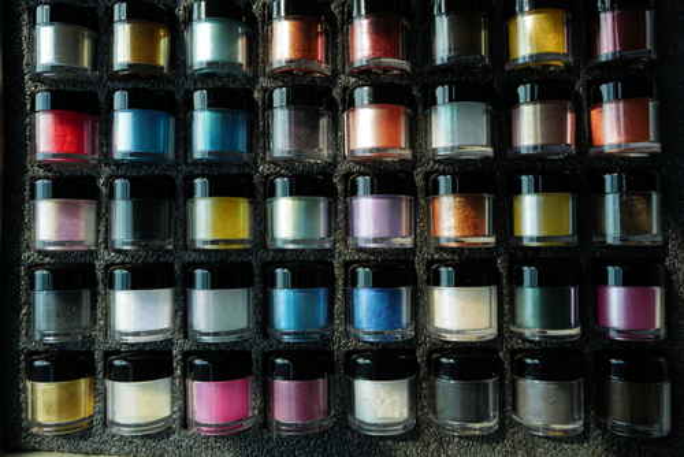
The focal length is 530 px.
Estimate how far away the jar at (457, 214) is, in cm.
27.2
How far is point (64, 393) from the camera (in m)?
0.259
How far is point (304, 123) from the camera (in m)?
0.259
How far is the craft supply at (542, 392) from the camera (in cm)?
26.6
